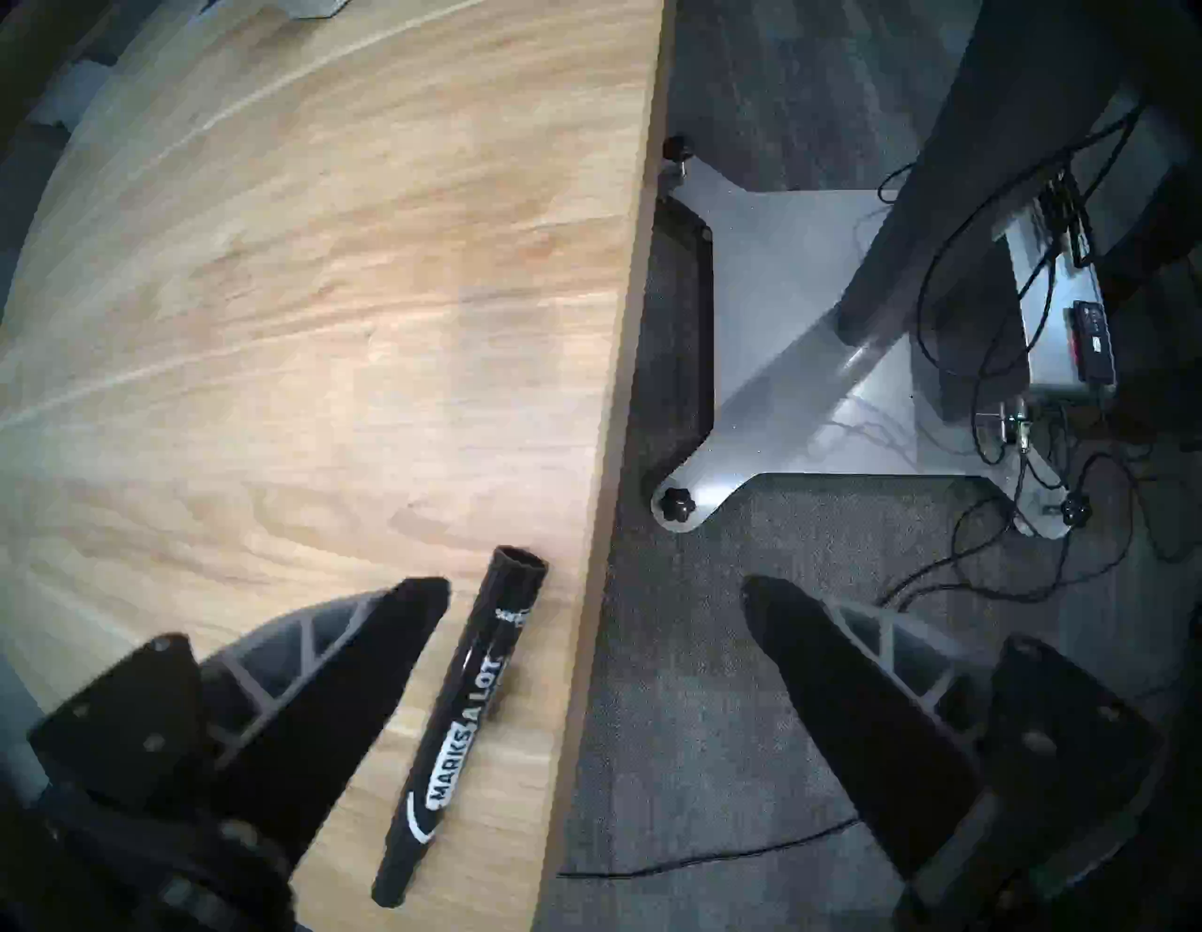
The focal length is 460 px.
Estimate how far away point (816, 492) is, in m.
0.829
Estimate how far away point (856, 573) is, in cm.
79.7
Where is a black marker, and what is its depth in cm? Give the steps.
Pixel: (465, 721)
Opposite edges: (430, 718), (476, 737)
Size in pixels = sqrt((476 - 430)**2 + (737 - 718)**2) = 50 px
Actual size ~ 1.7 cm
Distance from the camera = focal length * actual size / size in pixels = 460 * 1.7 / 50 = 15.6 cm
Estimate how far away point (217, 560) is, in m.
0.200
